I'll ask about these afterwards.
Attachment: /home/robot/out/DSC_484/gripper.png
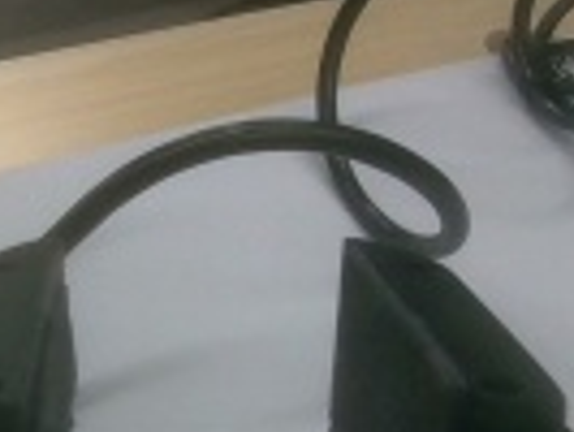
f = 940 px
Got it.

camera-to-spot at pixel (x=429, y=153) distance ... 35 cm
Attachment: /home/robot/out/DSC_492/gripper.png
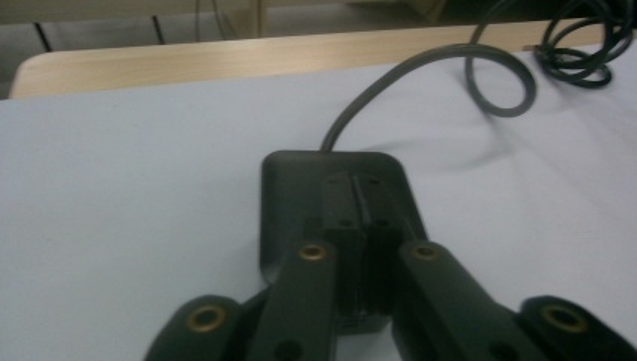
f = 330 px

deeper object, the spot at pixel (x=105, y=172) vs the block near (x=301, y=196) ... the spot at pixel (x=105, y=172)
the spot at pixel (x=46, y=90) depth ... 25 cm
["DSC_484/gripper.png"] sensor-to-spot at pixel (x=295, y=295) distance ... 28 cm
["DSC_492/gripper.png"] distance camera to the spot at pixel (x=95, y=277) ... 15 cm
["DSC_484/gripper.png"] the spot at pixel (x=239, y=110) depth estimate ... 38 cm
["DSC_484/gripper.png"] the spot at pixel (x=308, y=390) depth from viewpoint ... 25 cm
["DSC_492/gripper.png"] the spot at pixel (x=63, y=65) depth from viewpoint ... 27 cm
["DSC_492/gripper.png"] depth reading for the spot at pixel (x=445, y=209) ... 20 cm
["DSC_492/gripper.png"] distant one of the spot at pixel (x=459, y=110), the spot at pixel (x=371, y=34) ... the spot at pixel (x=371, y=34)
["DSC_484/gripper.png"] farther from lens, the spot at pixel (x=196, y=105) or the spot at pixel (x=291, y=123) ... the spot at pixel (x=196, y=105)
